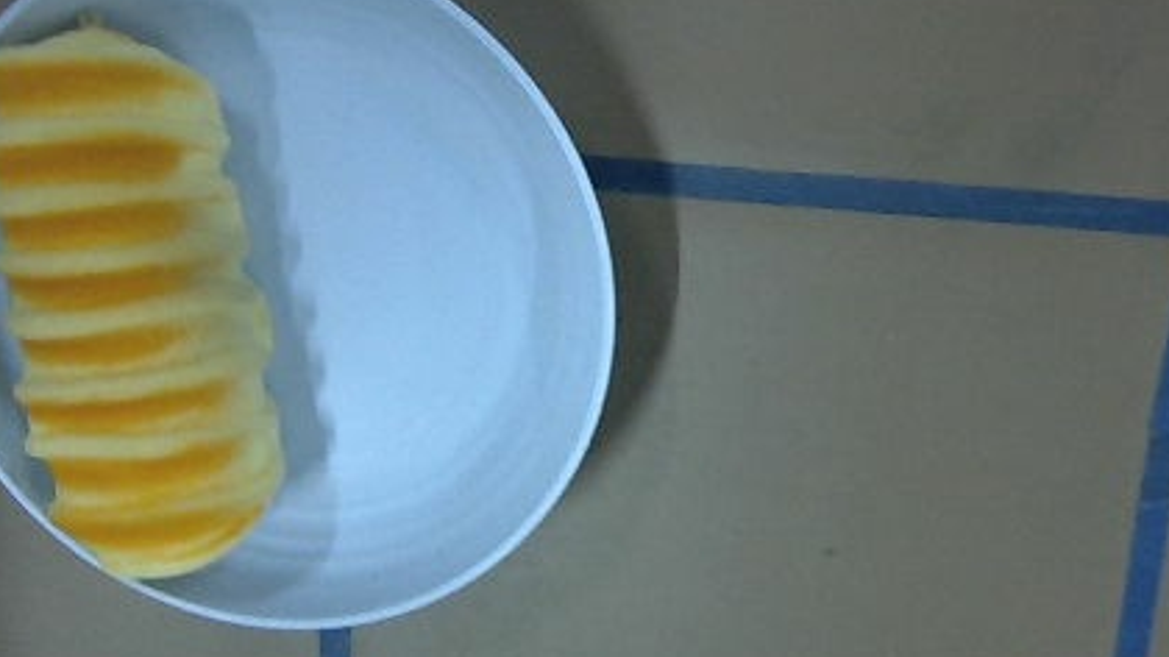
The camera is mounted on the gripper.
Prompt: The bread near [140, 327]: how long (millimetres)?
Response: 151 mm

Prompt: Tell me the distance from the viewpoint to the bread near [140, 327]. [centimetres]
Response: 35 cm

